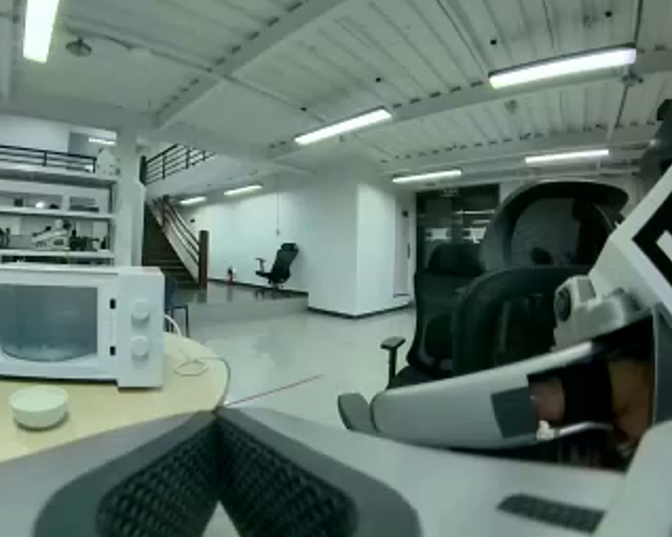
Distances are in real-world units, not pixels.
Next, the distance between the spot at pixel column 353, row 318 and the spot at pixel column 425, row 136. 3.17 m
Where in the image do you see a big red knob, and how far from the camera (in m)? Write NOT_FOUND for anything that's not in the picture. NOT_FOUND
